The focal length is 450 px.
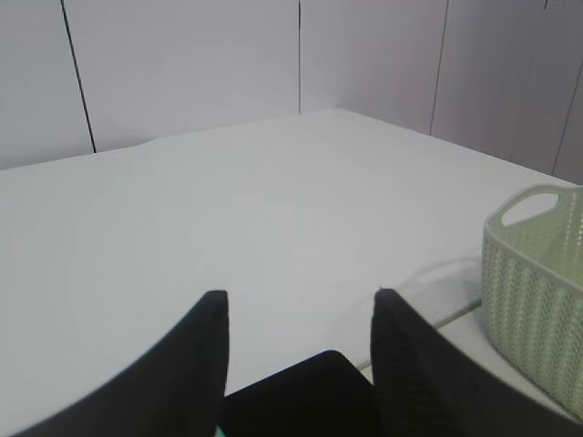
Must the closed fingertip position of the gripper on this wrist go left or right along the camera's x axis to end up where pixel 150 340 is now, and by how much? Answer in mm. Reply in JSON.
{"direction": "left", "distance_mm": 107}

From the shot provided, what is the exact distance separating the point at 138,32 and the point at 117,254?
1.347 ft

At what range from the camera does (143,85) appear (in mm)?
734

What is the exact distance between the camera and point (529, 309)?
0.904 feet

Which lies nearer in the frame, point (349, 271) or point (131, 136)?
point (349, 271)

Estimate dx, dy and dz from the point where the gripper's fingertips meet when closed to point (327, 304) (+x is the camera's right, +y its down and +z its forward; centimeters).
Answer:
(2.7, 5.2, 24.9)

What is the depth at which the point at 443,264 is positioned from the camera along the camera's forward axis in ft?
1.379

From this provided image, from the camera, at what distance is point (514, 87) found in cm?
123.1

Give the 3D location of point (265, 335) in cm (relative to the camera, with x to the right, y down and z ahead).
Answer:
(-2.0, 10.0, 33.9)

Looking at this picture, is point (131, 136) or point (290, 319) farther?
point (131, 136)

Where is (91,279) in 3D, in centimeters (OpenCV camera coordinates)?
(-18.0, 6.9, 40.7)

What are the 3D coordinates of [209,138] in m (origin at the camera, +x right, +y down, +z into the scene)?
(-0.140, -0.111, 0.767)

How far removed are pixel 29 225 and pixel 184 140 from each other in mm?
314

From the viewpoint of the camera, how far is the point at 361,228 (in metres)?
0.485

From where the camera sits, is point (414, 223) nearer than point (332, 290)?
No

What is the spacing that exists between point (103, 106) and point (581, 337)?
69.3 cm

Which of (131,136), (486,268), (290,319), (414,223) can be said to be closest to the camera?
(486,268)

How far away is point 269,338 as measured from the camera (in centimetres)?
33.6

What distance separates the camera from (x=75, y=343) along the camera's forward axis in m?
0.336

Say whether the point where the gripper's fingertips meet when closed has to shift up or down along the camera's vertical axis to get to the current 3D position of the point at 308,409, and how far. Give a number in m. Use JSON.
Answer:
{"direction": "down", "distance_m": 0.041}

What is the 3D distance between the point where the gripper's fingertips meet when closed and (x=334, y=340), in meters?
0.226

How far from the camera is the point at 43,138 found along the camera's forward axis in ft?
2.275

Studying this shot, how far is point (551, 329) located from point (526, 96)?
1.192 meters

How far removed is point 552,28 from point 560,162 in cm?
49.6

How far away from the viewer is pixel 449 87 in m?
1.099

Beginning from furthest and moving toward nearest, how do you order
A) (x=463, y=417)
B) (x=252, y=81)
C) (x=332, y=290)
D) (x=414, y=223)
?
(x=252, y=81)
(x=414, y=223)
(x=332, y=290)
(x=463, y=417)

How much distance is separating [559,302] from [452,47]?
3.029 feet
